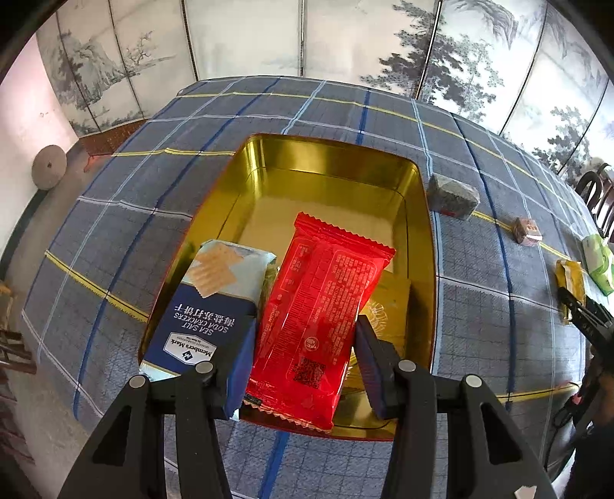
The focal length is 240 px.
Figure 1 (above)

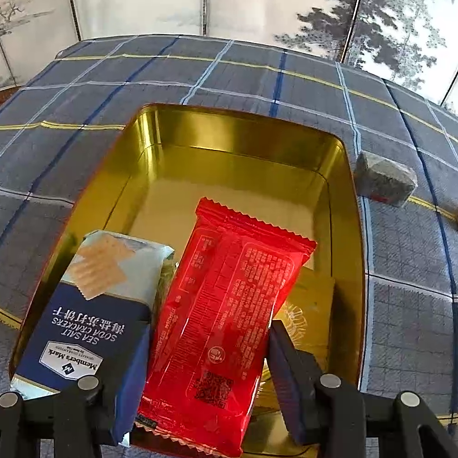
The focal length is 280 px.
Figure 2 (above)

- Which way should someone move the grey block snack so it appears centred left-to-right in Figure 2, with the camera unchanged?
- Left.
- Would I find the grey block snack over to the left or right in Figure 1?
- Right.
